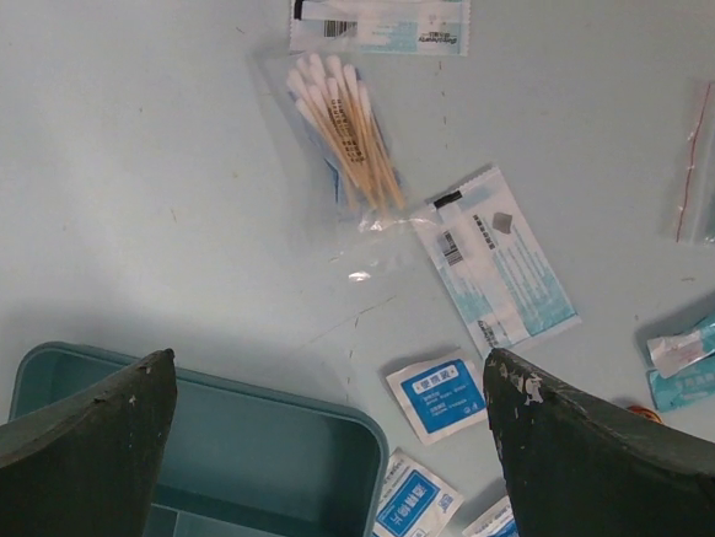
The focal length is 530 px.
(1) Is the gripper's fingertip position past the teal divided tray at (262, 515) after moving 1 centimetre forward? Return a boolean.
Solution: False
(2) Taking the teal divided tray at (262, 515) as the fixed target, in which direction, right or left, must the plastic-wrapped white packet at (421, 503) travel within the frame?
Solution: Left.
